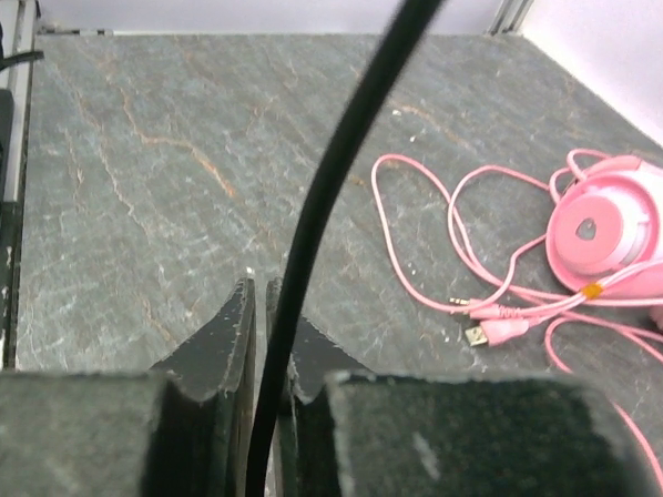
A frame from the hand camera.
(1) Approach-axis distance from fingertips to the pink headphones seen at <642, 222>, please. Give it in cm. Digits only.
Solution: 13.2
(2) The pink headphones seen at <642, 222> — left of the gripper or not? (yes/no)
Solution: no
